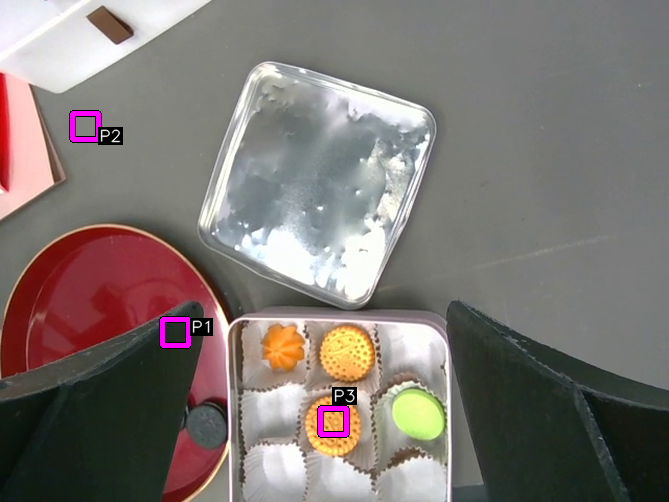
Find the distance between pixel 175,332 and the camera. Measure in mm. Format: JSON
{"estimate_mm": 121}
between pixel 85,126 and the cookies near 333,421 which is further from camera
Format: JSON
{"estimate": "pixel 85,126"}
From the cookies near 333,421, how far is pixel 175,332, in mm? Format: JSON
{"estimate_mm": 257}
